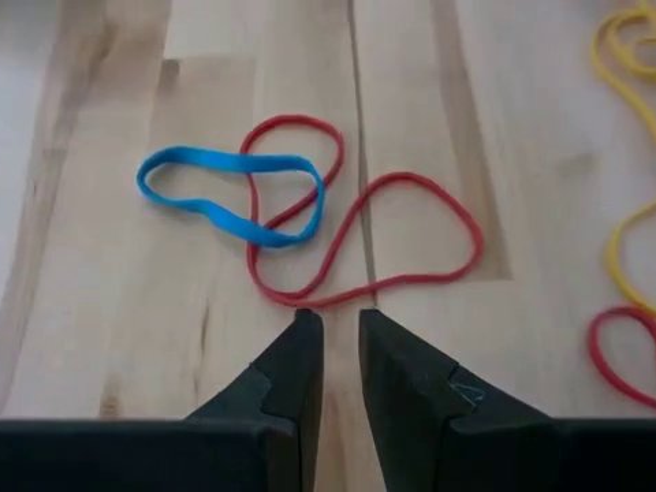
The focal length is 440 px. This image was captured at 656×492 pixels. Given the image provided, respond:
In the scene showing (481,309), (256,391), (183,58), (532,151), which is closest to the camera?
(256,391)

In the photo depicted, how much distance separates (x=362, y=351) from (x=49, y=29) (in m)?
0.223

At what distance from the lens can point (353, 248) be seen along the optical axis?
15.1cm

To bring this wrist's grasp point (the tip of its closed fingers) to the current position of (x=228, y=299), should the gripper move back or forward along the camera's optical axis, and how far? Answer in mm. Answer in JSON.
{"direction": "forward", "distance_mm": 35}

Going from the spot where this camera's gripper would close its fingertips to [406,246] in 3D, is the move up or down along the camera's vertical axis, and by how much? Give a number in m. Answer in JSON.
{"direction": "up", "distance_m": 0.020}

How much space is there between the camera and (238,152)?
0.170 m

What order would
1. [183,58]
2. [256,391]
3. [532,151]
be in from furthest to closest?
[183,58] > [532,151] > [256,391]

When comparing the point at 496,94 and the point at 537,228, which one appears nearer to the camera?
the point at 537,228

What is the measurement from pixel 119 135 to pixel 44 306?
0.074 meters

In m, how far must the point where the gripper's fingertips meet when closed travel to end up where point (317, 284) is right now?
0.037

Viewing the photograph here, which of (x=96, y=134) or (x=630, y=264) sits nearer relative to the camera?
(x=630, y=264)

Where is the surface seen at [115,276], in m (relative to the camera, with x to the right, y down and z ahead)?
(-0.075, 0.011, 0.150)

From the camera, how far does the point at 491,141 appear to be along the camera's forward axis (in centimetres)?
16.8

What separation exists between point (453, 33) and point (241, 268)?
0.136 meters

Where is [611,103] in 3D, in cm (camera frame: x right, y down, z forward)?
(10.7, -5.4, 17.3)

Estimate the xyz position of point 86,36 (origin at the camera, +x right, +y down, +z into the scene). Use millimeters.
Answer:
(-116, -101, 205)

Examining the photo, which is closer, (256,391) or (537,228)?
(256,391)

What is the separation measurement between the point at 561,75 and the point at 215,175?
0.141 meters

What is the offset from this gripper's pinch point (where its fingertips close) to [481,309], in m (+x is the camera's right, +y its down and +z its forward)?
(0.044, 0.000, 0.031)

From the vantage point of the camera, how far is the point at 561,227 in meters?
0.152

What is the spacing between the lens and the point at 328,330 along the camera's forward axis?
140 mm

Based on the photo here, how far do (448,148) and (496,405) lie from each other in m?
0.122

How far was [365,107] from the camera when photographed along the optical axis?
0.178m

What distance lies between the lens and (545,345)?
0.135 meters

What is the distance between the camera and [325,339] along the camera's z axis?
0.454 feet

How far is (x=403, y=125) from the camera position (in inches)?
6.80

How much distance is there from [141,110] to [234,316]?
0.335ft
